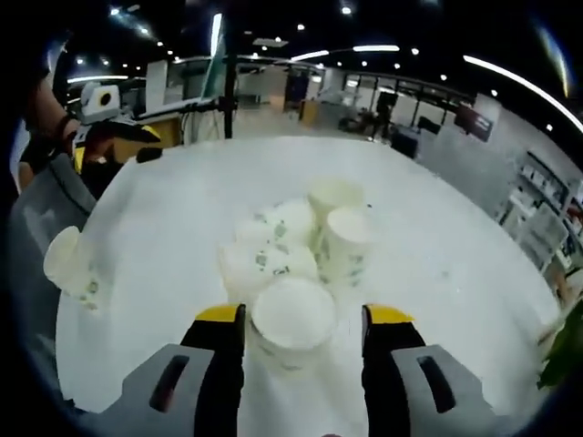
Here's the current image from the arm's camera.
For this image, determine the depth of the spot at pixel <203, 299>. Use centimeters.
The spot at pixel <203, 299> sits about 17.5 centimeters away.
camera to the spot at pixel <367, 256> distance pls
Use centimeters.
Roughly 17.8 centimeters.
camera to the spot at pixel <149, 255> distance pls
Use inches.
7.9 inches, roughly.
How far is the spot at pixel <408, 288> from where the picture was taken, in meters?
0.222 meters or so.
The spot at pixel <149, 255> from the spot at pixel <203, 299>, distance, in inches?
They're about 4.4 inches apart.
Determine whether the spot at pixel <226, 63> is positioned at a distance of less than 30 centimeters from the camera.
No
